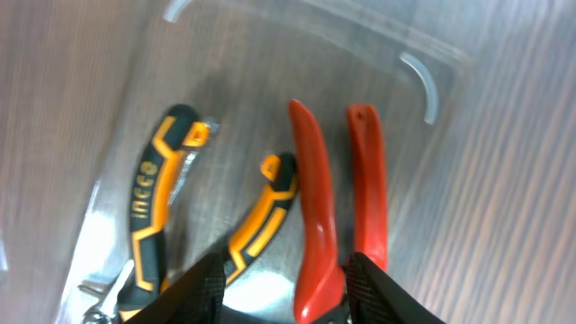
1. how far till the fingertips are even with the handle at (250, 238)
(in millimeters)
35 millimeters
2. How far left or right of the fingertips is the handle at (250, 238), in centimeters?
1.7 centimeters to the left
